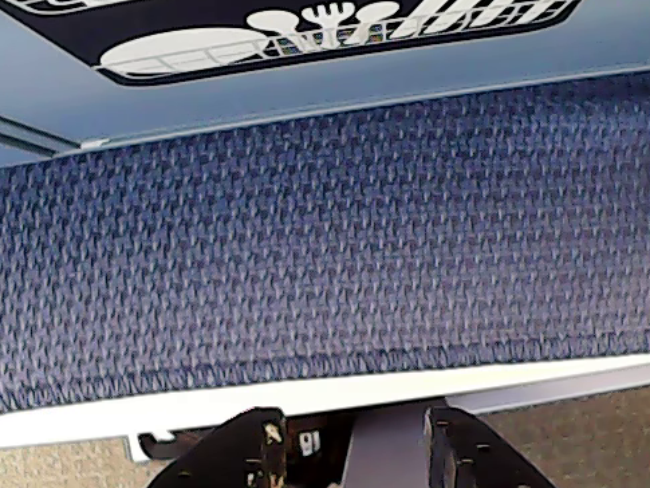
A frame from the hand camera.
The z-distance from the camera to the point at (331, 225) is 310 millimetres.
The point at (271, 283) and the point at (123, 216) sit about 58 millimetres from each other.
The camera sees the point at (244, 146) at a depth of 310 millimetres.
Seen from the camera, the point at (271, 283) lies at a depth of 312 millimetres.
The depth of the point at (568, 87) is 303 millimetres.
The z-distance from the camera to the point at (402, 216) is 309 millimetres.
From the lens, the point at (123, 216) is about 313 millimetres away.
